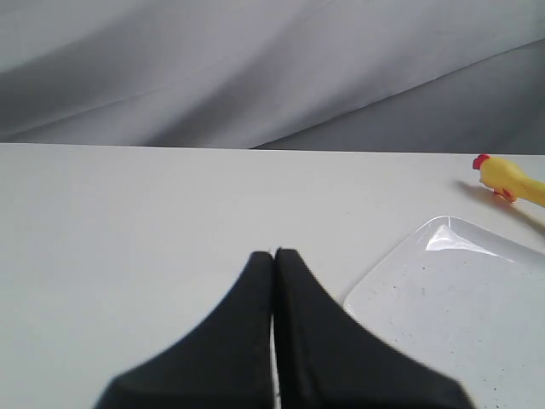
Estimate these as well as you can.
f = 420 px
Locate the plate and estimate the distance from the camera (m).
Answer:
<400, 290>, 0.403 metres
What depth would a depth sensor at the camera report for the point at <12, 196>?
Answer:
0.551 metres
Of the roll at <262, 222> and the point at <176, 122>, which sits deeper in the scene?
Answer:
can't see any roll
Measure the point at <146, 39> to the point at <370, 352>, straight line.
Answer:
0.801 metres
